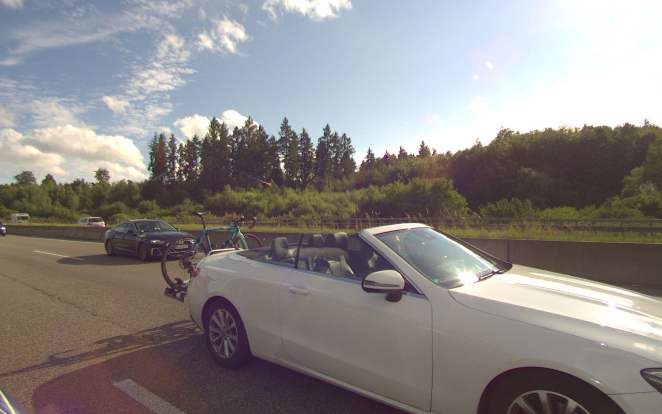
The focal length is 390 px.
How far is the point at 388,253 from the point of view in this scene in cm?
450

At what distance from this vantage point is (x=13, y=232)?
39.7 meters

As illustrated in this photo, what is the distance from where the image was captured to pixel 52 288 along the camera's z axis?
8.52 metres

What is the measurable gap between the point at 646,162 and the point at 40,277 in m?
88.9

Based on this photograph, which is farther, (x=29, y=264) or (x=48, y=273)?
(x=29, y=264)

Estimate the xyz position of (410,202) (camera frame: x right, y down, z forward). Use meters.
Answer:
(7.42, -0.41, 37.06)

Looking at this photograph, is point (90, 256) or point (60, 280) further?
point (90, 256)

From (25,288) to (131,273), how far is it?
2.44 m

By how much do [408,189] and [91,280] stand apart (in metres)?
32.0

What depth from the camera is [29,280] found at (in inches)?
375

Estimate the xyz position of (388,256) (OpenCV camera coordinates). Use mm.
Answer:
(649, 543, 4432)

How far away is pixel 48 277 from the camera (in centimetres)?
989

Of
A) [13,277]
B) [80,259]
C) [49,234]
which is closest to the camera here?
[13,277]

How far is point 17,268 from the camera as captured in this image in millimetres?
12096

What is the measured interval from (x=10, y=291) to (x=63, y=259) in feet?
23.9

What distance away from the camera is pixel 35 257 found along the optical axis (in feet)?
50.1

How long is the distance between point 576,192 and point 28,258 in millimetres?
90078

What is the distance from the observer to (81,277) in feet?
32.1

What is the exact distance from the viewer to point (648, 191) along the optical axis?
2291 inches

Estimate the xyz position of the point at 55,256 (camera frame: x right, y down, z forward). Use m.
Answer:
(-11.11, 1.94, 15.59)

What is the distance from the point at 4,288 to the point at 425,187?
32.4 m

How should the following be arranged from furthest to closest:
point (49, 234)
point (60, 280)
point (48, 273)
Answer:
point (49, 234), point (48, 273), point (60, 280)

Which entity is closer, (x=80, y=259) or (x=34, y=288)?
(x=34, y=288)
